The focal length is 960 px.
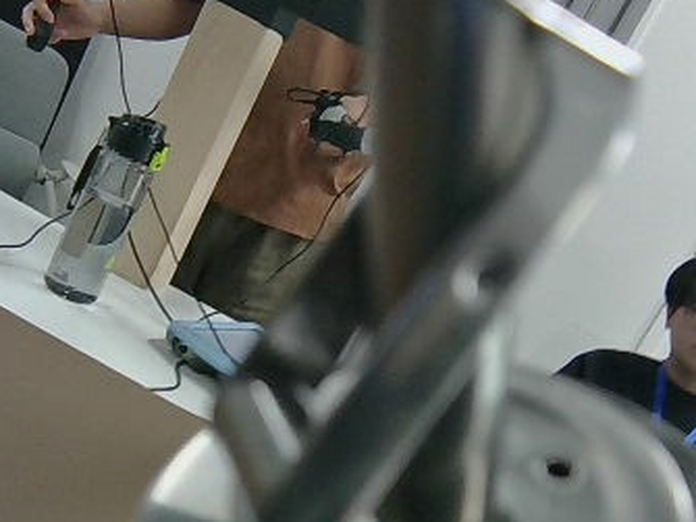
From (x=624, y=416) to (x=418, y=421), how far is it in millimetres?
51

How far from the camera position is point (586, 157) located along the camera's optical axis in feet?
0.407

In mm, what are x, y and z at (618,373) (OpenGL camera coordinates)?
(542, -227, -1938)

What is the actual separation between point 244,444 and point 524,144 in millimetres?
61

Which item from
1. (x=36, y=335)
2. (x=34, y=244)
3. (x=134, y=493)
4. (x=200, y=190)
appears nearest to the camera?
(x=134, y=493)

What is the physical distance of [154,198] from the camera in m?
1.367

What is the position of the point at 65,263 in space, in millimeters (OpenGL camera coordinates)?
(-341, -3, -1152)

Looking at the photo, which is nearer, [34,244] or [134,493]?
[134,493]

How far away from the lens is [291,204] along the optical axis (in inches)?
65.16

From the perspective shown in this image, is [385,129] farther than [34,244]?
No

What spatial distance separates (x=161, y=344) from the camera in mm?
1168

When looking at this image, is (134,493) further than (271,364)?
Yes

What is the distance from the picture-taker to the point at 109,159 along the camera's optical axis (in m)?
1.133

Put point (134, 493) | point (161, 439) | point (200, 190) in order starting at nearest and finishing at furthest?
1. point (134, 493)
2. point (161, 439)
3. point (200, 190)

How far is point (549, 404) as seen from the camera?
0.544ft

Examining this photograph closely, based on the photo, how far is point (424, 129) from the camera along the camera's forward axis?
123mm

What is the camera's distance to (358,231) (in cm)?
14.5

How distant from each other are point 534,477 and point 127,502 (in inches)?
17.10

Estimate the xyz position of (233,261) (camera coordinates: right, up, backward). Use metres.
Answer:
(-0.202, -0.001, -1.698)

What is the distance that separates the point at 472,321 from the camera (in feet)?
0.414

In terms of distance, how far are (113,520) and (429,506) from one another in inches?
16.36

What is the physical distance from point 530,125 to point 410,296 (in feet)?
0.088

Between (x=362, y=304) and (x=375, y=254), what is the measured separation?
1.1 cm
